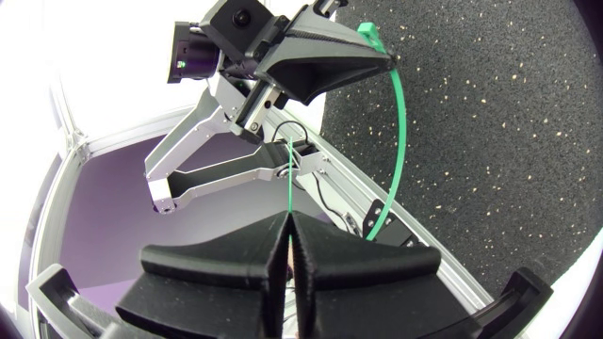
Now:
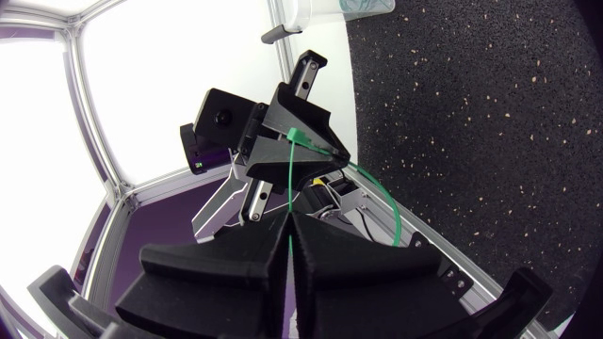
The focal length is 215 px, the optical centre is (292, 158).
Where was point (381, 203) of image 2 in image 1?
[341, 169]
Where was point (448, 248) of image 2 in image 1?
[408, 219]
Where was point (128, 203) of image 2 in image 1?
[80, 154]
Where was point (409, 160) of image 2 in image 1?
[377, 128]
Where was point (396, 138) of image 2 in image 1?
[367, 106]
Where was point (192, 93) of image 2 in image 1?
[161, 38]
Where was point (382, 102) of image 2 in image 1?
hidden
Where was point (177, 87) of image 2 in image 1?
[147, 30]
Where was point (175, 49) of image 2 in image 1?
out of view
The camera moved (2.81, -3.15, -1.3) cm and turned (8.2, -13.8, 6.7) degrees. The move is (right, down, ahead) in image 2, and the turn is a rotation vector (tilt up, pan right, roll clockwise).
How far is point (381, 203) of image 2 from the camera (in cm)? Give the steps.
In image 1: (341, 169)
Lens distortion: too large to triangulate
Depth by eye ≈ 42.2 cm
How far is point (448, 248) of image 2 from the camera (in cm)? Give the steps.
In image 1: (408, 219)
Lens distortion: too large to triangulate
Depth by eye ≈ 27.0 cm
